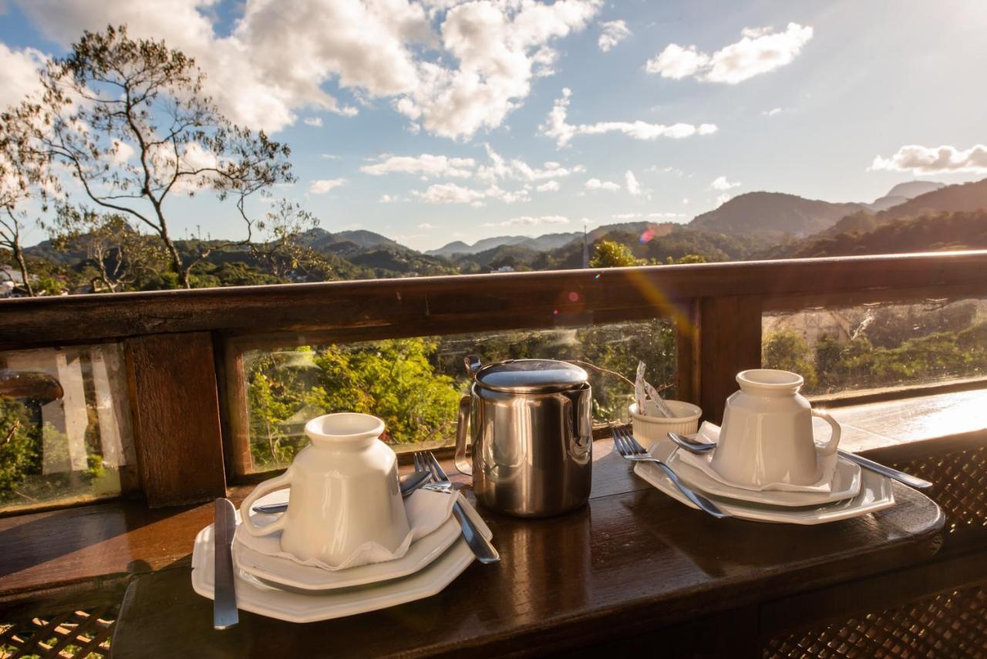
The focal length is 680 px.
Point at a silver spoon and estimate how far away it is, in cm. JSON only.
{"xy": [842, 453], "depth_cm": 57.9}
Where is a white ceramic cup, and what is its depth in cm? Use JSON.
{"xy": [337, 491], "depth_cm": 40.6}
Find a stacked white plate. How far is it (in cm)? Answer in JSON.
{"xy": [337, 585], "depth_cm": 39.6}
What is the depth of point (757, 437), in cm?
50.6
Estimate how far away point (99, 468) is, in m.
0.688
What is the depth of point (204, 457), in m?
0.678
